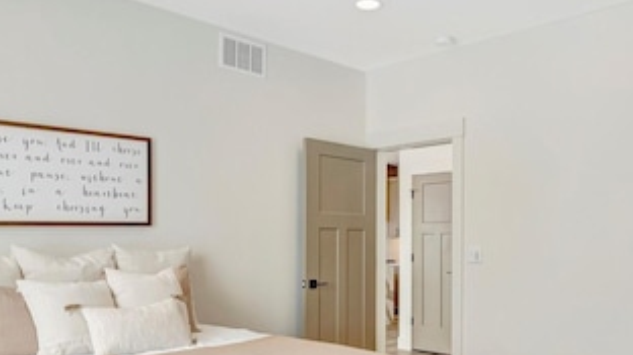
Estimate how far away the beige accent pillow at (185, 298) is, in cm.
327.7
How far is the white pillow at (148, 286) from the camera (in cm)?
298.6
